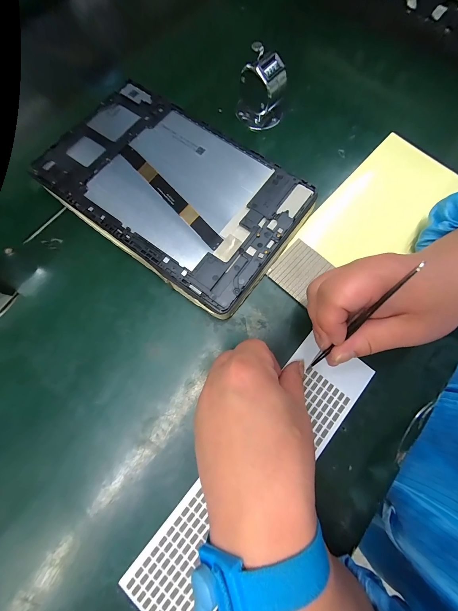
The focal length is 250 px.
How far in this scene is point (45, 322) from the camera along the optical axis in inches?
9.03

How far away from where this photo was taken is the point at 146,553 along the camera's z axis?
0.183 meters

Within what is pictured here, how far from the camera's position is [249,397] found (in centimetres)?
14.1

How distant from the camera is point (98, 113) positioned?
0.259m

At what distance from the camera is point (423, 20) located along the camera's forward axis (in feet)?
0.983

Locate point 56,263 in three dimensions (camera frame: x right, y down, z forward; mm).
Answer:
(-169, -41, 242)

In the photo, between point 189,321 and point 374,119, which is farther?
point 374,119

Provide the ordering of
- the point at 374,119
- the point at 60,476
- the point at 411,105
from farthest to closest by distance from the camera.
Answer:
the point at 374,119 > the point at 411,105 > the point at 60,476

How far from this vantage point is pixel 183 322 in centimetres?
23.0

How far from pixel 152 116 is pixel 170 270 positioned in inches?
6.87

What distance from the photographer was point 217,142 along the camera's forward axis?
249 millimetres

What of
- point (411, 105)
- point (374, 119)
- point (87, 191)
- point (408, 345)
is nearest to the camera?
point (408, 345)

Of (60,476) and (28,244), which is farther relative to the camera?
(28,244)

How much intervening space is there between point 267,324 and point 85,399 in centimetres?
17.2

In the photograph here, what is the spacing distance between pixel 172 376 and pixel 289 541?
13.8 cm

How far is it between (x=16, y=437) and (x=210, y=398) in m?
0.184

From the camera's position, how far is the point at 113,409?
8.26 inches

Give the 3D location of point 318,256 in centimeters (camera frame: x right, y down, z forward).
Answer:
(8.7, -4.8, 24.0)

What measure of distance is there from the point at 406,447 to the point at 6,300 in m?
0.372

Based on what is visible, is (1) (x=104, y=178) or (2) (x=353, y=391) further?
(1) (x=104, y=178)

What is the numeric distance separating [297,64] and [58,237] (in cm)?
49.3

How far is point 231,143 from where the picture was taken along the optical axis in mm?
251

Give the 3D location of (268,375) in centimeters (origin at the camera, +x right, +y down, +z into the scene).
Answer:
(2.4, 4.3, 15.1)
